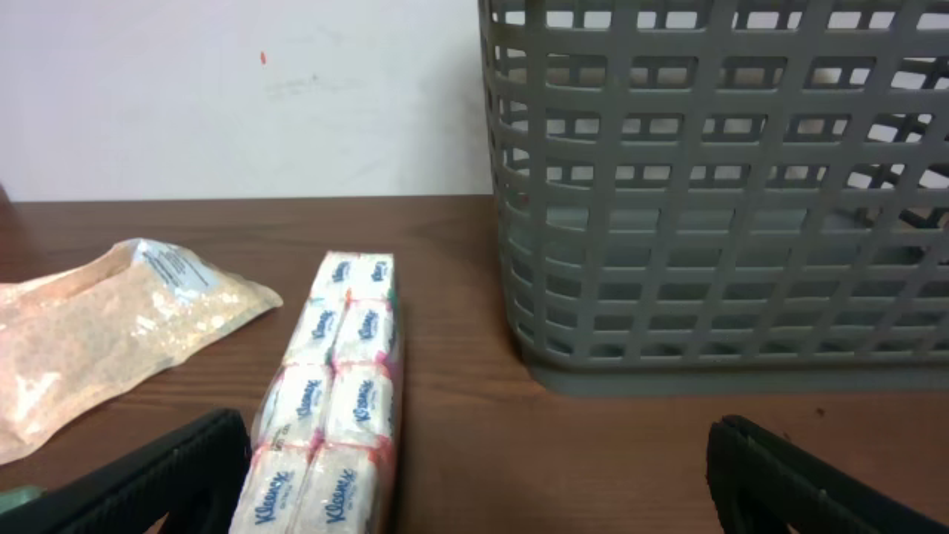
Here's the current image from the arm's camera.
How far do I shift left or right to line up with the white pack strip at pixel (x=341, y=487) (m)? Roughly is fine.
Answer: left: 0.05
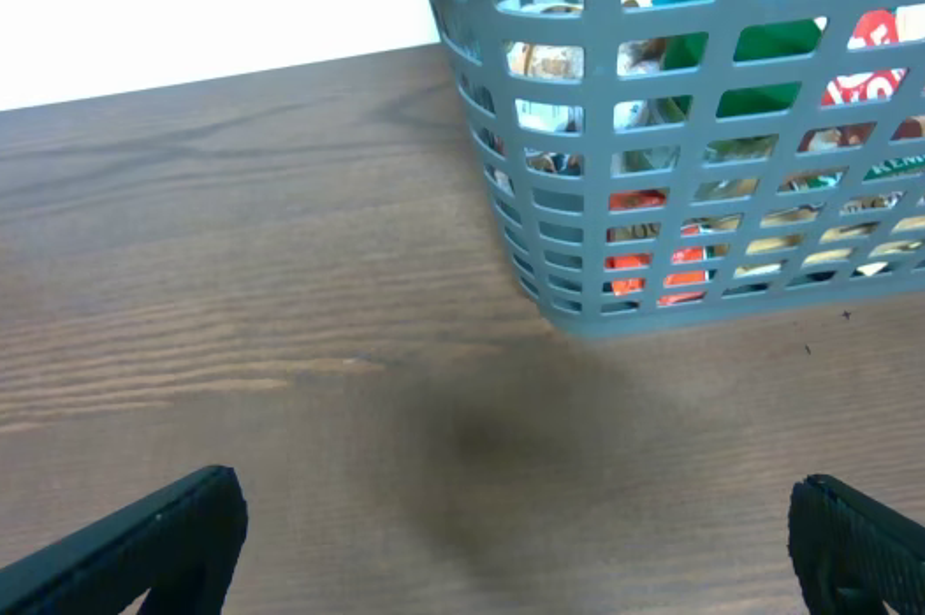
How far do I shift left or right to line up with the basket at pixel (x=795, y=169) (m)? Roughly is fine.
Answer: right: 0.11
